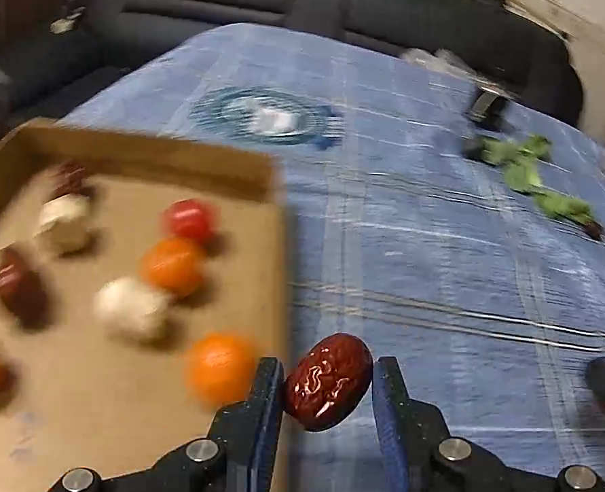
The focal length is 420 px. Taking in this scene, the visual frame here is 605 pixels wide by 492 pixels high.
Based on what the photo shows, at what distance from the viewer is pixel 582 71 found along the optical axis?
1.286m

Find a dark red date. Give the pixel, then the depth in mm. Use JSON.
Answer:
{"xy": [328, 389], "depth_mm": 108}

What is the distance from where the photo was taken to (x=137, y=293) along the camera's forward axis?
191 mm

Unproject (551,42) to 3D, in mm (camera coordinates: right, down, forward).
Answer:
(834, -707, 1117)

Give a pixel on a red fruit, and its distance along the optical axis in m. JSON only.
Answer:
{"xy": [189, 219], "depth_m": 0.241}

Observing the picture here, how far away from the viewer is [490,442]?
198 mm

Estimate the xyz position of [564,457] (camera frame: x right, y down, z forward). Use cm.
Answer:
(15.7, 12.8, 19.2)

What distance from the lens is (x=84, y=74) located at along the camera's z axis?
1237 mm

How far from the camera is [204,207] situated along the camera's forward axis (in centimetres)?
24.9

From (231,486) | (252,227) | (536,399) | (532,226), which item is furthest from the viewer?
(532,226)

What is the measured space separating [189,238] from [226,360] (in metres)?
0.095

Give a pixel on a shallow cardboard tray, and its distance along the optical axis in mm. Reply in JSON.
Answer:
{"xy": [168, 142], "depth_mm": 276}

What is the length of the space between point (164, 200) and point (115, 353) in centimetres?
12.6

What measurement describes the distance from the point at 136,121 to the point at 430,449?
0.369 m

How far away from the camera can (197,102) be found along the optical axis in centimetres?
40.9

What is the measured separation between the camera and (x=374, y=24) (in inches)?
46.72

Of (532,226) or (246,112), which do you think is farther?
(246,112)

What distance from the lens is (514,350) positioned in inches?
9.84

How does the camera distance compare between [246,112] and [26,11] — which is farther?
[26,11]

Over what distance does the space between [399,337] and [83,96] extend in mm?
1268
